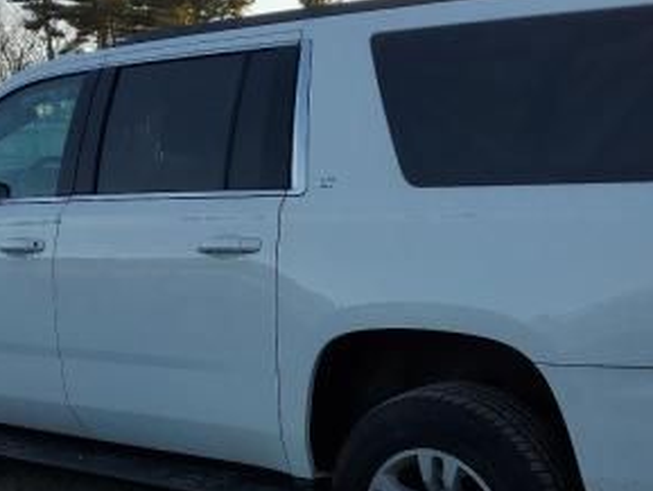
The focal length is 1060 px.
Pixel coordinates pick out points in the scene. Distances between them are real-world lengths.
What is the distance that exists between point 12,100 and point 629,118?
2790mm

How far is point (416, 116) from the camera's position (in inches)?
129

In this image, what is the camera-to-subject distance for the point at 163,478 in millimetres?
3789

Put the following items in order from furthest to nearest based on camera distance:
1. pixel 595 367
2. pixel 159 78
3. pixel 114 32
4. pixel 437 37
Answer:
pixel 114 32, pixel 159 78, pixel 437 37, pixel 595 367

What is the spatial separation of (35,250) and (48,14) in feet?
223

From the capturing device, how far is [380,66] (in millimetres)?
3382

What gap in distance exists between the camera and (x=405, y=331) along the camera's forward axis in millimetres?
3270

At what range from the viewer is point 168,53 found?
404 centimetres

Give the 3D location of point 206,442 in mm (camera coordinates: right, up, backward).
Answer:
(-422, -696, -3745)

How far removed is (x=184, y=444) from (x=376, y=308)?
1058 millimetres

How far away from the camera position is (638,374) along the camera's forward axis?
8.91 feet

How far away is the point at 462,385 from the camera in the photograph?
317 centimetres

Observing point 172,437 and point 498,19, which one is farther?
point 172,437

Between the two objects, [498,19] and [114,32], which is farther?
[114,32]

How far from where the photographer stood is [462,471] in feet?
10.1

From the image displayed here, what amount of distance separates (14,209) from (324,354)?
1664 mm

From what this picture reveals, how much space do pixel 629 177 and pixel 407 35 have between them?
0.92 meters

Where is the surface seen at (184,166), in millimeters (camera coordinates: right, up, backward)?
(-512, 285, -3865)

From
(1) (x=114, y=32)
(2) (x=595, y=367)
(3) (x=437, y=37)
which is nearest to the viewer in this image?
(2) (x=595, y=367)

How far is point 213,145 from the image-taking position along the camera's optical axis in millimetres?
3790

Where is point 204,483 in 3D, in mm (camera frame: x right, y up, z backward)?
(-424, -829, -3692)

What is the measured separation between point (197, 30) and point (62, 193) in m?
0.85
